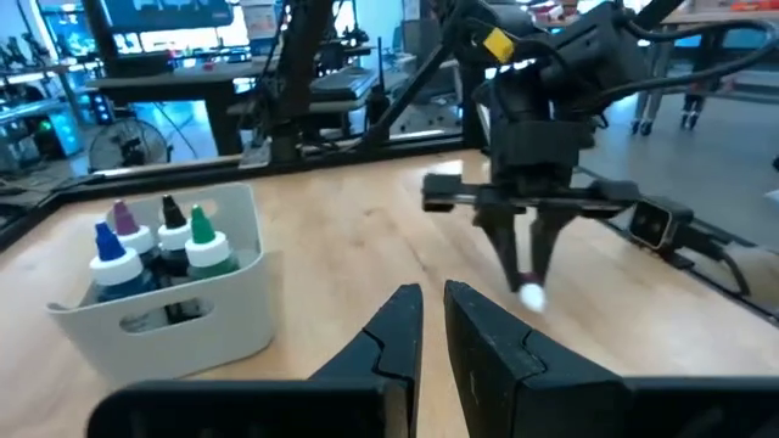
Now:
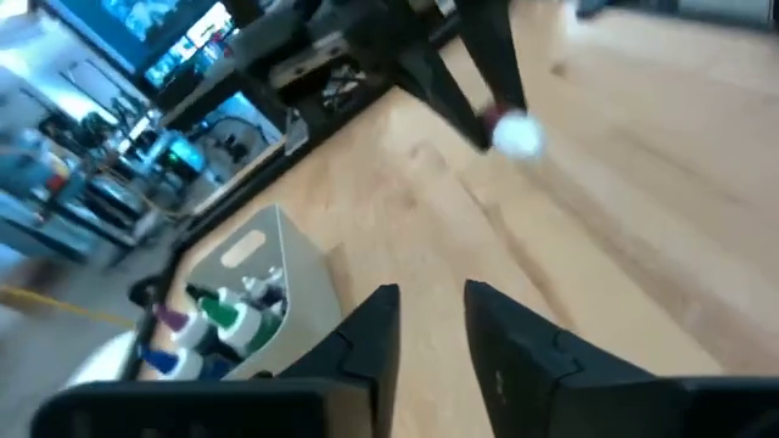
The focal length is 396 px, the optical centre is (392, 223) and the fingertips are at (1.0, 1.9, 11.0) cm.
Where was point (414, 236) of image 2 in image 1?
[356, 266]
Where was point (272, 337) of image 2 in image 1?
[230, 273]
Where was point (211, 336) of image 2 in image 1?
[156, 252]
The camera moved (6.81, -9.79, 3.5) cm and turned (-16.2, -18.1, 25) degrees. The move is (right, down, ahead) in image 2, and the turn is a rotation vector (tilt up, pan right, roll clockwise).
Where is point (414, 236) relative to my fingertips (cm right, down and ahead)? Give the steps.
Match in image 1: (356, 266)
Lens distortion: small
Corrected for the turn = (356, 266) rotated by (16.2, 18.1, -25) degrees = (477, 139)
Disparity in y = 139 - 236 = -97 px
Pixels from centre = 139 - 223 = -84 px
Depth = (focal length × move down - pixels from centre × move ahead) / disparity = (396 × (-9.79) - (-84) × 3.5) / (-97) = (-3876.84 - (-294)) / (-97) = -3582.84 / (-97) = 36.9 cm
Right of the camera = (x - centre x) × depth / focal length = (414 - 392) × 36.9 / 396 = 2.0 cm
Down from the camera = (y - centre y) × depth / focal length = (236 - 223) × 36.9 / 396 = 1.2 cm
From the fingertips = (right, down, depth) - fingertips = (2.0, 1.2, 36.9) - (1.0, 1.9, 11.0) = (1.0, -0.7, 25.9) cm
If I closed now, would that point be between the fingertips? no
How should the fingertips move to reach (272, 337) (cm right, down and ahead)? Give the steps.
Match in image 1: (230, 273)
Lens distortion: small
Corrected for the turn = (230, 273) rotated by (16.2, 18.1, -25) degrees = (371, 196)
Disparity in y = 196 - 337 = -141 px
Pixels from centre = 196 - 223 = -27 px
Depth = (focal length × move down - pixels from centre × move ahead) / disparity = (396 × (-9.79) - (-27) × 3.5) / (-141) = (-3876.84 - (-94.5)) / (-141) = -3782.34 / (-141) = 26.8 cm
Right of the camera = (x - centre x) × depth / focal length = (272 - 392) × 26.8 / 396 = -8.1 cm
Down from the camera = (y - centre y) × depth / focal length = (337 - 223) × 26.8 / 396 = 7.7 cm
From the fingertips = (right, down, depth) - fingertips = (-8.1, 7.7, 26.8) - (1.0, 1.9, 11.0) = (-9.1, 5.8, 15.8) cm
If I closed now, would that point be between the fingertips? no
